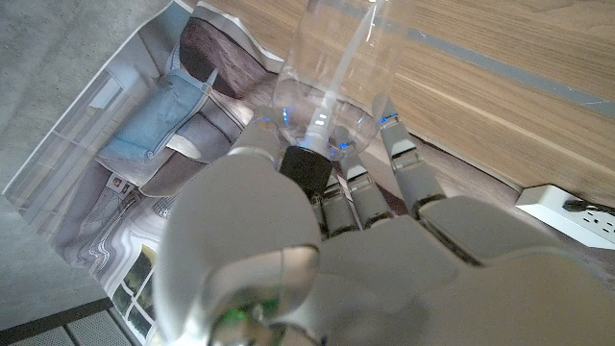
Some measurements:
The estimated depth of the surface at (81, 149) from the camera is seventy-four centimetres.
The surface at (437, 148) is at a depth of fifty-five centimetres.
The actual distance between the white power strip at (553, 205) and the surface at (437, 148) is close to twenty-three centimetres.
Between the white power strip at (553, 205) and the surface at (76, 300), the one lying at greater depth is the surface at (76, 300).
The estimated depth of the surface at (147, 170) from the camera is seventy centimetres.
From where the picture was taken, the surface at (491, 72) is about thirty centimetres away.
